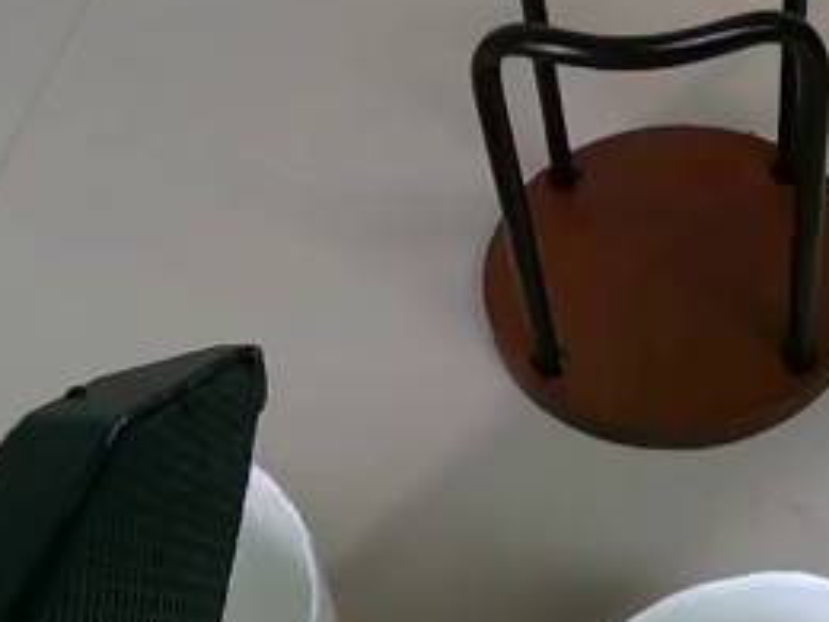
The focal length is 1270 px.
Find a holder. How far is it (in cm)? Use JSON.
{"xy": [712, 295], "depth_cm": 33.6}
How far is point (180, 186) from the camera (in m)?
0.40
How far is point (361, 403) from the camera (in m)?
0.34
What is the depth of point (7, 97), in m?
0.43
